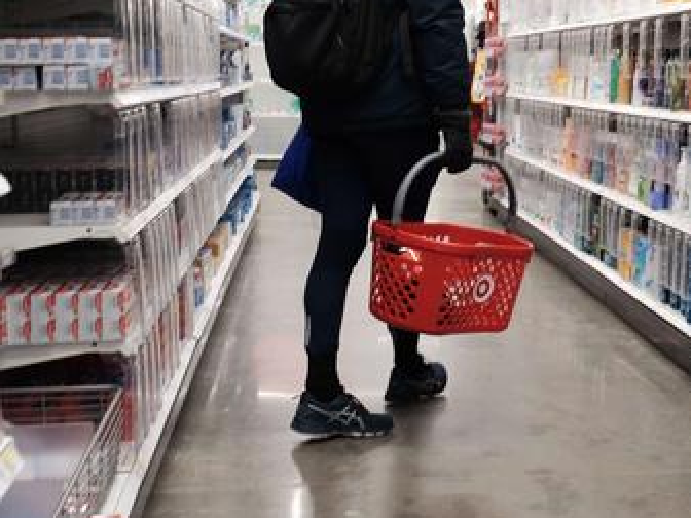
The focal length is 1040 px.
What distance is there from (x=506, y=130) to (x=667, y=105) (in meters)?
4.14

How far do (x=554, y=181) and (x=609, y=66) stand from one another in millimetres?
1569

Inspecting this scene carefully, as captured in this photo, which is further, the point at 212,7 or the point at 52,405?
the point at 212,7

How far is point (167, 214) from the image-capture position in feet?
11.6

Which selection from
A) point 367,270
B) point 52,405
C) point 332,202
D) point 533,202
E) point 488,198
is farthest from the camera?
point 488,198

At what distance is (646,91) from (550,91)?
82.4 inches

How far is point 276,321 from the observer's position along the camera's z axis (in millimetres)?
5118

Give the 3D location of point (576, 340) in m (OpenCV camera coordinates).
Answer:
(1.09, 0.38, 4.81)

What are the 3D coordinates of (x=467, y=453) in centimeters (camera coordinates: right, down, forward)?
(40, 63, 334)

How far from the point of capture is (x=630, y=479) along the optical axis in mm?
3112

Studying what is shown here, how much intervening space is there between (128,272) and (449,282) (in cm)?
90

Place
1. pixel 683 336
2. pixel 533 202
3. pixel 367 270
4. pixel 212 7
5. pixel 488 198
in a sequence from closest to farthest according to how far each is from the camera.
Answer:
pixel 683 336
pixel 212 7
pixel 367 270
pixel 533 202
pixel 488 198

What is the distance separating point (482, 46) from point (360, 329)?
6.45 metres

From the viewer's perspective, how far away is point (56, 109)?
329 centimetres

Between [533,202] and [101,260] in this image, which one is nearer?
[101,260]

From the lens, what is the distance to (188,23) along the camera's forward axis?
13.6 feet

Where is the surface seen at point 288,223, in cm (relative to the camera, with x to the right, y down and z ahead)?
(-45, -29, 836)

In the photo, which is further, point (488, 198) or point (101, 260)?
point (488, 198)

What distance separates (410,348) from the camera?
12.4 ft

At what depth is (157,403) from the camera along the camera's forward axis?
3.29 metres

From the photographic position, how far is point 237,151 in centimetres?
737

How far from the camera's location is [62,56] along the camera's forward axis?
97.6 inches

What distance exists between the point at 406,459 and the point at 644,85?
2.52 meters
